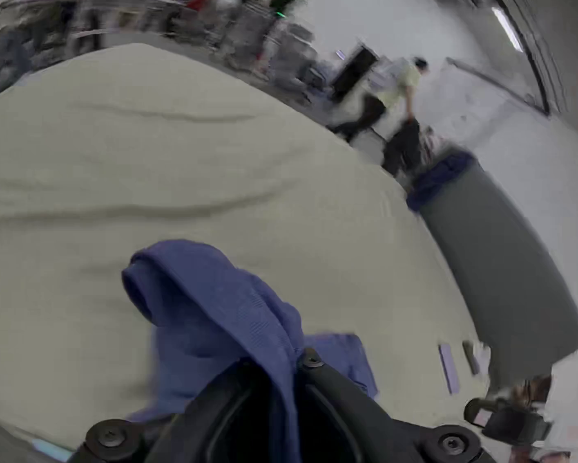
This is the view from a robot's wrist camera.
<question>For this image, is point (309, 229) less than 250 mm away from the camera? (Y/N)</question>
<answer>N</answer>
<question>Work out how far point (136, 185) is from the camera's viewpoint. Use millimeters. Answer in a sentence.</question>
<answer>Its depth is about 355 mm.</answer>
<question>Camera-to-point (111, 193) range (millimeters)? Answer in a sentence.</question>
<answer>It's about 315 mm away.</answer>
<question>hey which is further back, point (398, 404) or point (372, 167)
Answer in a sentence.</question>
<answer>My answer is point (372, 167).</answer>
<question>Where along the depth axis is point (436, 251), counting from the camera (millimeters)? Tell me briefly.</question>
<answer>Approximately 1082 mm.</answer>
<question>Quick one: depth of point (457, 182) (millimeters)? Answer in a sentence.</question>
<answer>I'd say 1126 mm.</answer>
